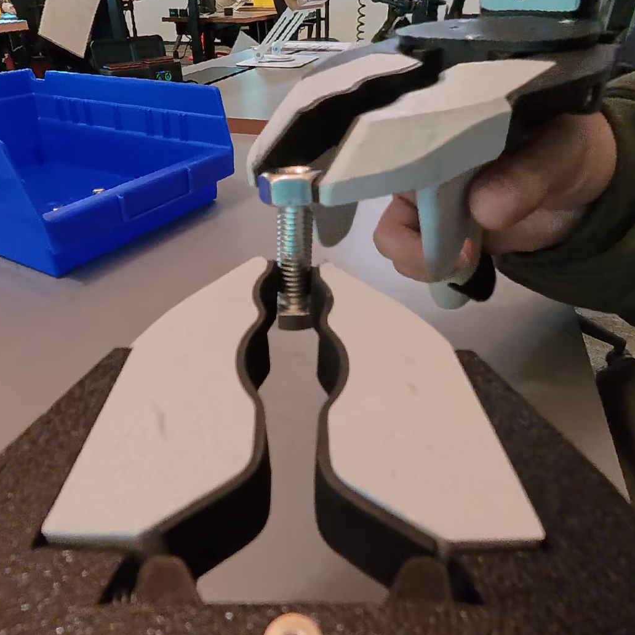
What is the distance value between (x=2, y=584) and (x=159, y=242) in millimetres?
376

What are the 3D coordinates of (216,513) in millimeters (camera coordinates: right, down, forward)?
(-14, 26, 67)

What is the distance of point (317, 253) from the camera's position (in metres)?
0.397

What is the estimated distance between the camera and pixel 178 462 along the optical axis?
7.2cm

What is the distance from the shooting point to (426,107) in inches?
5.03

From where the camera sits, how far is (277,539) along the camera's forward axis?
0.192 metres

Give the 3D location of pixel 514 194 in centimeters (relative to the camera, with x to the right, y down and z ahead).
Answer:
(6.4, -4.1, 16.6)

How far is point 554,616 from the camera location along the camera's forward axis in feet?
0.188

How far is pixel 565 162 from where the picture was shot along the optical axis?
0.182 metres

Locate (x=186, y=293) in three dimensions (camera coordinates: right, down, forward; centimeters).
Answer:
(-9.3, -1.7, 34.2)

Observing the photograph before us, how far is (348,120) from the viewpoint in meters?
0.153

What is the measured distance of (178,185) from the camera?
1.361 feet

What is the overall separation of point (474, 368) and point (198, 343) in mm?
51

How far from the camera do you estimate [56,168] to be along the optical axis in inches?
22.28
